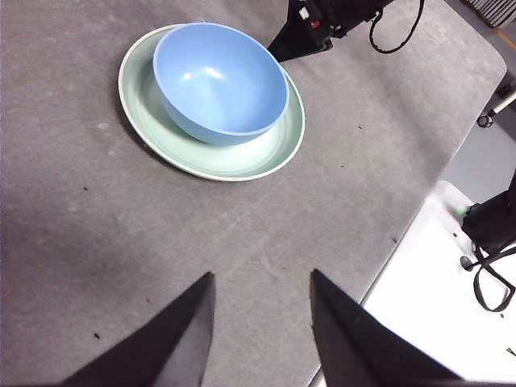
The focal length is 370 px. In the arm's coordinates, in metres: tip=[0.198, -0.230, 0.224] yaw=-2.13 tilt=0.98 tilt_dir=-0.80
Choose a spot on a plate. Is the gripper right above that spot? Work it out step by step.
Plate: pixel (251, 160)
Spot straight below the gripper: (179, 369)
Gap right in the image ≈ 0.050 m
Gap up in the image ≈ 0.203 m
Image right, in the arm's axes = (cos(yaw), sin(yaw)) = (cos(-2.13), sin(-2.13)) = (-0.531, -0.848)
Image up, in the arm's axes = (-sin(yaw), cos(yaw)) = (0.848, -0.531)
Move = gap right × image right + gap up × image up = 0.050 × (-0.531, -0.848) + 0.203 × (0.848, -0.531) = (0.146, -0.150) m
Goal = tip + move = (0.198, -0.230) + (0.146, -0.150) = (0.344, -0.380) m
Length of the move = √(0.146² + (-0.150)²) = 0.209 m
Lined up (within 0.02 m)? 0.209 ≥ 0.02, so no
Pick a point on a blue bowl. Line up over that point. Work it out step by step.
Blue bowl: pixel (222, 86)
Spot straight below the gripper: (179, 369)
Gap right in the image ≈ 0.009 m
Gap up in the image ≈ 0.296 m
Image right, in the arm's axes = (cos(yaw), sin(yaw)) = (cos(-2.13), sin(-2.13)) = (-0.531, -0.848)
Image up, in the arm's axes = (-sin(yaw), cos(yaw)) = (0.848, -0.531)
Move = gap right × image right + gap up × image up = 0.009 × (-0.531, -0.848) + 0.296 × (0.848, -0.531) = (0.246, -0.165) m
Goal = tip + move = (0.198, -0.230) + (0.246, -0.165) = (0.444, -0.395) m
Length of the move = √(0.246² + (-0.165)²) = 0.296 m
Already lined up (within 0.02 m)? 0.296 ≥ 0.02, so no
